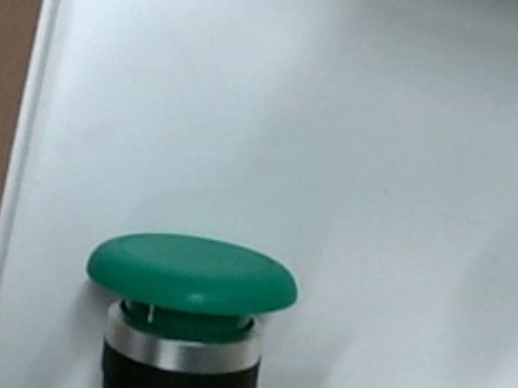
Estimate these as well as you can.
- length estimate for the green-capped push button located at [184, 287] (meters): 0.05
